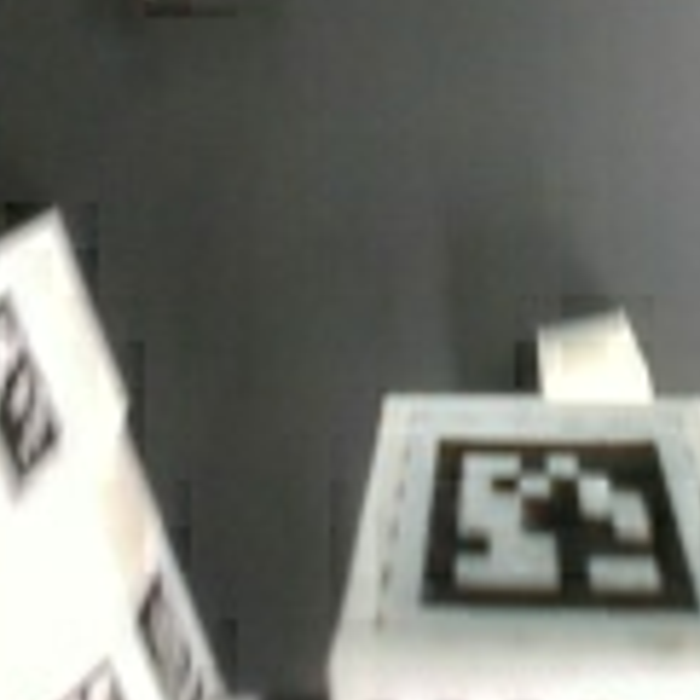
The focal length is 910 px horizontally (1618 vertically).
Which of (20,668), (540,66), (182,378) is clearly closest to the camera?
(20,668)

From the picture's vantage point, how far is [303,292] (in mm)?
211

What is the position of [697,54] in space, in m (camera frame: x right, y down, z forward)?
(0.076, -0.036, 0.191)

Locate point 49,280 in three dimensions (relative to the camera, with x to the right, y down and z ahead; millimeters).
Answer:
(-63, -9, 206)

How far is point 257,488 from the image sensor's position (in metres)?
0.219

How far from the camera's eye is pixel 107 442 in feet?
0.691

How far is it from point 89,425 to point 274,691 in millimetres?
56

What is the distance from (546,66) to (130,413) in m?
0.105

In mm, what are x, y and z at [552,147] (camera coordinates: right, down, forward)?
(45, -25, 198)

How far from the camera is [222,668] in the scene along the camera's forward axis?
0.226 m

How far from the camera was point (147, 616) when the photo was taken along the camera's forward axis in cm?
20.9

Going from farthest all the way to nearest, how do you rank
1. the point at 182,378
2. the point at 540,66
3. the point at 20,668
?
the point at 182,378 → the point at 540,66 → the point at 20,668

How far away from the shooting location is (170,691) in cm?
21.1

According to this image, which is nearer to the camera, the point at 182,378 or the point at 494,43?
the point at 494,43

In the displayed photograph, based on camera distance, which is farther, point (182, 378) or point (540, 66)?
point (182, 378)

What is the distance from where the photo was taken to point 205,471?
220 mm

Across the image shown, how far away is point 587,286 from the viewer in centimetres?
20.2

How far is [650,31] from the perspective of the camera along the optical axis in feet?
0.629

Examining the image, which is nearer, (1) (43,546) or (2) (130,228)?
(1) (43,546)

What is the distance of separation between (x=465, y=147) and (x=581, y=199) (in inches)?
1.06

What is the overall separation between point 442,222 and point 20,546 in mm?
91

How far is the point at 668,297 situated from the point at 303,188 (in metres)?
0.084
